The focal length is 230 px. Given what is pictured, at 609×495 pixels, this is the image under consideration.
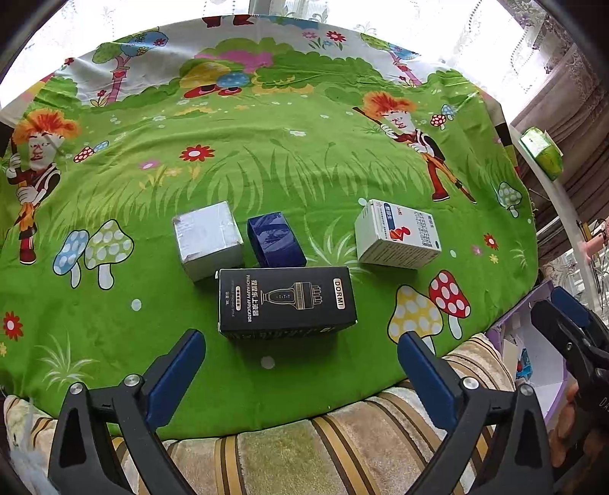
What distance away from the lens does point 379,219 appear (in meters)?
0.17

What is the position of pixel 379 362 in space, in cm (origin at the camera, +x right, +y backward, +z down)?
(6.3, -16.8, 7.8)

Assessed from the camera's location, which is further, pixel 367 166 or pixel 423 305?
pixel 367 166

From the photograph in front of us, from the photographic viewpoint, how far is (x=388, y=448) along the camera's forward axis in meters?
0.10

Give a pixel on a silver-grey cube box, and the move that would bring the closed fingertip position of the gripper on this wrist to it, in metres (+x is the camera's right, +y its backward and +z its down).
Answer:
[208, 240], offset (-0.061, -0.018, -0.050)

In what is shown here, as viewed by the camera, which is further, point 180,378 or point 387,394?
point 387,394

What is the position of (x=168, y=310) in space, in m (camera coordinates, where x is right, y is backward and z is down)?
(-0.100, -0.155, 0.036)

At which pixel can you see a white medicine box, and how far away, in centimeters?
(398,240), 16.8 centimeters

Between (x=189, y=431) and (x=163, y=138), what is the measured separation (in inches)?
12.29

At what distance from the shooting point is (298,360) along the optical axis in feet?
0.52

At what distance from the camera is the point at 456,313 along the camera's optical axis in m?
0.20

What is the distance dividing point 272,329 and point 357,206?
0.16 metres

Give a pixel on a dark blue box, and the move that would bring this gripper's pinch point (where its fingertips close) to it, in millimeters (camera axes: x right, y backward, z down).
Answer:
(275, 240), offset (-18, -37, -51)

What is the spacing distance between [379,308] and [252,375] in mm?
114

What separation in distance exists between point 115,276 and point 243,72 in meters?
0.38

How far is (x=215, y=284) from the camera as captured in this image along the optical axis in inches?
6.71

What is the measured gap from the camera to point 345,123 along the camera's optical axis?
0.30 meters

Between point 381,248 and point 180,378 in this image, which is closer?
point 180,378

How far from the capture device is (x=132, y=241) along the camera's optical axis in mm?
169

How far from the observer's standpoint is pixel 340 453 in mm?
101

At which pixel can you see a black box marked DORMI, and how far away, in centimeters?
(287, 301), 13.5 centimeters
